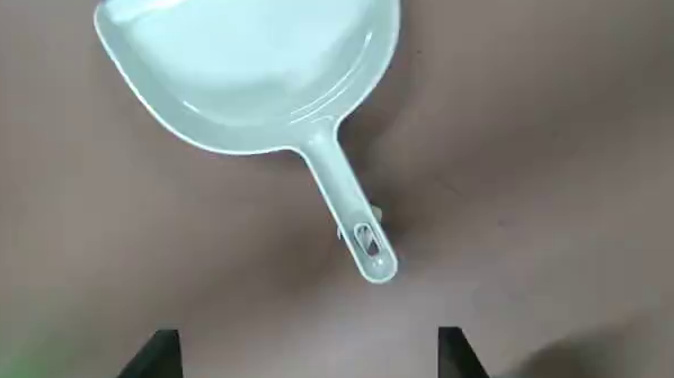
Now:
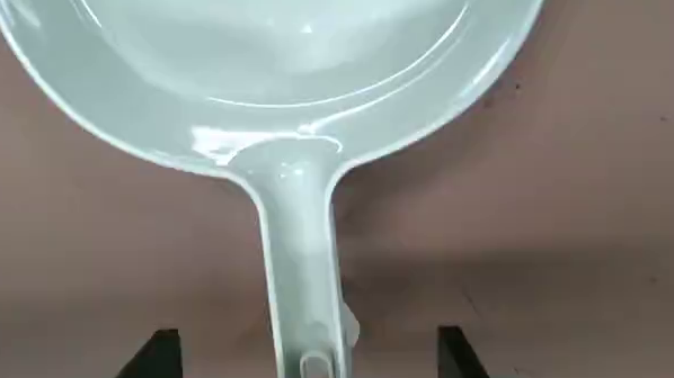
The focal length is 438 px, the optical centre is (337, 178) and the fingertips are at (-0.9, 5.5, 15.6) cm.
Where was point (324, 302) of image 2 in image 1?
[357, 200]
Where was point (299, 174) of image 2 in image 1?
[318, 138]
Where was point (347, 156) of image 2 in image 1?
[339, 118]
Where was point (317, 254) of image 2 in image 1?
[344, 178]
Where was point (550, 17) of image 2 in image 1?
[419, 8]
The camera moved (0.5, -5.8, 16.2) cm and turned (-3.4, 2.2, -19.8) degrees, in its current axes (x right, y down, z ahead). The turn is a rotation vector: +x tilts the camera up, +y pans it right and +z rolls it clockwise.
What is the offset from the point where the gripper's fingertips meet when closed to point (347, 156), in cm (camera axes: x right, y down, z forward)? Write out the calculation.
In image 1: (339, 118)
Lens distortion: small
With the camera's turn undone = (339, 118) rotated by (3.4, -2.2, 19.8) degrees = (347, 93)
Parallax in y = 93 - 156 = -63 px
Pixels from centre = 93 - 178 = -85 px
Depth = (focal length * move down - pixels from centre * move ahead) / parallax = (438 * (-5.8) - (-85) * 16.2) / (-63) = (-2540.4 - (-1377)) / (-63) = -1163.4 / (-63) = 18.5 cm
Right of the camera = (x - centre x) * depth / focal length = (347 - 337) * 18.5 / 438 = 0.4 cm
Down from the camera = (y - centre y) * depth / focal length = (156 - 178) * 18.5 / 438 = -0.9 cm
Offset = (right, down, depth) - fingertips = (0.4, -0.9, 18.5) - (-0.9, 5.5, 15.6) = (1.3, -6.4, 2.9) cm
Between the fingers? no
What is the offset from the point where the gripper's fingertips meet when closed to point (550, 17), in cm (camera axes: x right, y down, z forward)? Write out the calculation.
In image 1: (419, 8)
Lens distortion: small
With the camera's turn undone = (419, 8) rotated by (3.4, -2.2, 19.8) degrees = (461, 15)
Parallax in x = 461 - 550 = -89 px
Pixels from centre = 461 - 337 = 124 px
Depth = (focal length * move right - pixels from centre * move ahead) / parallax = (438 * 0.5 - 124 * 16.2) / (-89) = (219 - 2008.8) / (-89) = -1789.8 / (-89) = 20.1 cm
Right of the camera ~ 9.9 cm
Down from the camera ~ -7.5 cm
Offset = (right, down, depth) - fingertips = (9.9, -7.5, 20.1) - (-0.9, 5.5, 15.6) = (10.8, -13.0, 4.5) cm
Between the fingers? no
